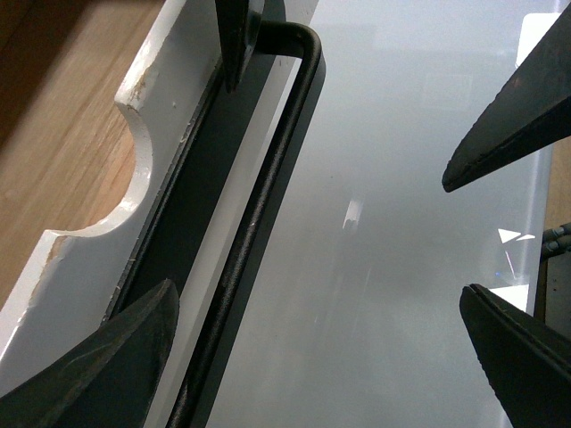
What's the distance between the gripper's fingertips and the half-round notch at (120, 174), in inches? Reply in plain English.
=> The separation between the fingertips and the half-round notch at (120, 174) measures 5.2 inches.
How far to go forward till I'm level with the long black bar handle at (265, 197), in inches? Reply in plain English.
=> Moving straight along its axis, the tool tip reaches the level of the long black bar handle at (265, 197) after 0.9 inches.
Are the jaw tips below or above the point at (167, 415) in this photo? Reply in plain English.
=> In the photo, the jaw tips are above the point at (167, 415).
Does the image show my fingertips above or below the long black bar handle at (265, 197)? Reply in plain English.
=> The fingertips appear below the long black bar handle at (265, 197) in the image.
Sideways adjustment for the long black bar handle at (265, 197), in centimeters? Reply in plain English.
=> The side-to-side move that centers the gripper on the long black bar handle at (265, 197) is 1.5 centimeters left.
